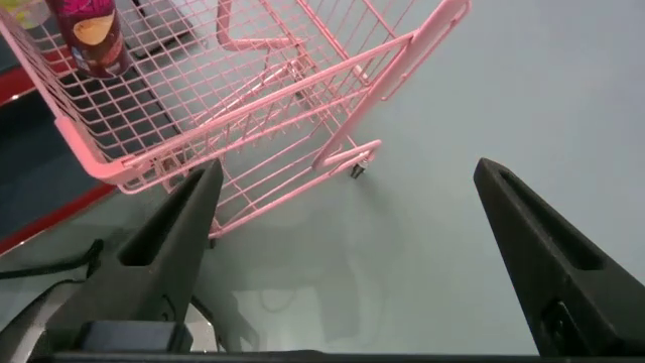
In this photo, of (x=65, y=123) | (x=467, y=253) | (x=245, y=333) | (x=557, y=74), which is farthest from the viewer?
(x=557, y=74)

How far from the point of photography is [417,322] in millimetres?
1038

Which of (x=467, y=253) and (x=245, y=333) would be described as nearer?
(x=245, y=333)

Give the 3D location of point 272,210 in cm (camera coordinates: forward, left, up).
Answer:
(103.0, 14.5, -8.6)

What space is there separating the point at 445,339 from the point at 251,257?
2.181 ft

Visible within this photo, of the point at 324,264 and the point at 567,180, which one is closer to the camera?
the point at 324,264

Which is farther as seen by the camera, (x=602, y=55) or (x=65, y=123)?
(x=602, y=55)

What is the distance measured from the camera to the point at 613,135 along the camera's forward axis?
54.17 inches

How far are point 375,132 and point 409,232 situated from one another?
36.4 centimetres

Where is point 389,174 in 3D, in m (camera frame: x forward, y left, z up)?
(1.142, -0.243, 0.027)

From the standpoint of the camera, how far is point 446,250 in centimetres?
111.1

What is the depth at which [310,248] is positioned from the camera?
3.381 feet

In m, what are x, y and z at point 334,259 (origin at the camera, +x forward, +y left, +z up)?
(1.032, -0.047, -0.240)

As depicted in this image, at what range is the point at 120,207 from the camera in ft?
3.210

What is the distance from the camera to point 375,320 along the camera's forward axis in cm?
101.6

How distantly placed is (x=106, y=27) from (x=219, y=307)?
2.535 feet

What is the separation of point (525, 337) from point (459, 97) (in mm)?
870

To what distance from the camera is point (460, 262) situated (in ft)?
3.641

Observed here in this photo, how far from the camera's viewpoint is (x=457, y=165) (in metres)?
1.208

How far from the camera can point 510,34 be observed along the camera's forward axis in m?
1.378

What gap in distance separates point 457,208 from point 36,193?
1.249 metres

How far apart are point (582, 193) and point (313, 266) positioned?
1.105 m

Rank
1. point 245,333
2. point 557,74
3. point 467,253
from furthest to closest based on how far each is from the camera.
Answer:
point 557,74
point 467,253
point 245,333
